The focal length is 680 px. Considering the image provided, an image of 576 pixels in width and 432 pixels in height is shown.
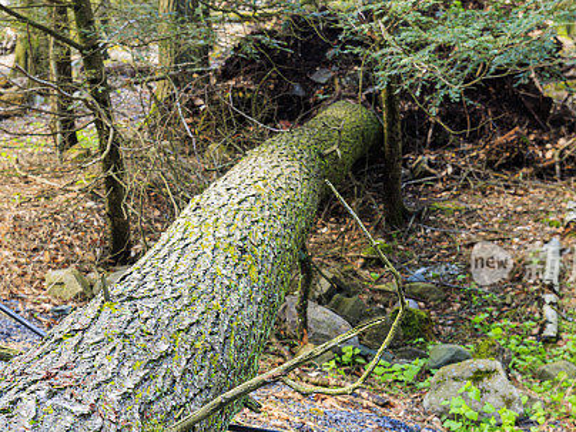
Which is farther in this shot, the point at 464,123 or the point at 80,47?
the point at 464,123

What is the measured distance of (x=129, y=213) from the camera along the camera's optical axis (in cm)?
571

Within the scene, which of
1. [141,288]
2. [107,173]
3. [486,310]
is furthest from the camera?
[486,310]

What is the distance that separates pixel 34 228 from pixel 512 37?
454 centimetres

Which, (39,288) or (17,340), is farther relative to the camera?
(39,288)

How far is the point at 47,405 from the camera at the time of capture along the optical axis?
169 centimetres

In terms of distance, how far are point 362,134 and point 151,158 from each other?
259 cm

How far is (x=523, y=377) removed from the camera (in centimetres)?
540

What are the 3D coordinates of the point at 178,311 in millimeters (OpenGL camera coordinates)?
(-402, -351, -2441)

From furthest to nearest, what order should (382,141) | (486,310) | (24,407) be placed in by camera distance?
(382,141) → (486,310) → (24,407)

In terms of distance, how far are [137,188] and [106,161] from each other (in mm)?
353

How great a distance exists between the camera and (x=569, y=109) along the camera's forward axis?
9201mm

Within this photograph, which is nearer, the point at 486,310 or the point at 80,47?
the point at 80,47

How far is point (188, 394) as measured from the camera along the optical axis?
82.6 inches

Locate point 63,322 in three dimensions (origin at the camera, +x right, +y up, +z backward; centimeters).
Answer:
(-79, -37, -229)

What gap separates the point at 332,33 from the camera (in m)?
8.25

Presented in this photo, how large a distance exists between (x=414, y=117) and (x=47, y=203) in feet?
15.5

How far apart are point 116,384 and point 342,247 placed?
5.03 metres

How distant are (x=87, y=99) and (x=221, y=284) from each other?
2694 millimetres

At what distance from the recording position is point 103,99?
525 cm

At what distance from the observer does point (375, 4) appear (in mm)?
5713

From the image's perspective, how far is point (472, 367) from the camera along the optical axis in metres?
4.97

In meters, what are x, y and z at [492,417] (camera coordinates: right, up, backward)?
(1.35, -1.35, -4.60)
